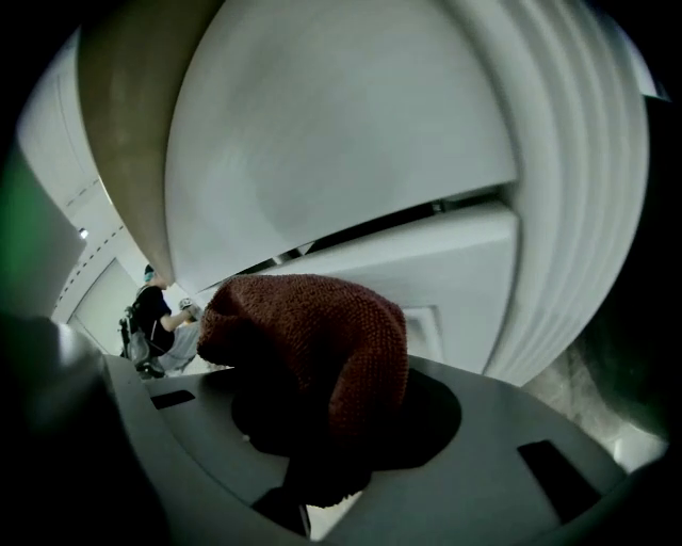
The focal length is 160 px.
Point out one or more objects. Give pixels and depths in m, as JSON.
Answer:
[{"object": "cloth", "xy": [321, 342], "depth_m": 0.073}]

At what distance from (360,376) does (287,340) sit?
3.7cm

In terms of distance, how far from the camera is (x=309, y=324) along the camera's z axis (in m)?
0.070

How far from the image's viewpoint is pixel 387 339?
0.067 m

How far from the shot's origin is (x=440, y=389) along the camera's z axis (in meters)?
0.064

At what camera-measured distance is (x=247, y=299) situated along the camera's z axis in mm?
80

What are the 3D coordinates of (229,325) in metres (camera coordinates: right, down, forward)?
(-0.060, 0.027, 0.070)

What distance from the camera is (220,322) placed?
6.8 centimetres

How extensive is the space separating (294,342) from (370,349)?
34 mm

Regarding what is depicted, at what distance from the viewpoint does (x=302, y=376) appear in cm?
7.1

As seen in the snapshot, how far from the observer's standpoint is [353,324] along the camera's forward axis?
2.77 inches

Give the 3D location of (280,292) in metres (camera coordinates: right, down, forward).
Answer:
(-0.033, 0.010, 0.077)

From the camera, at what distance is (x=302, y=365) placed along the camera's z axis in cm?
7.0
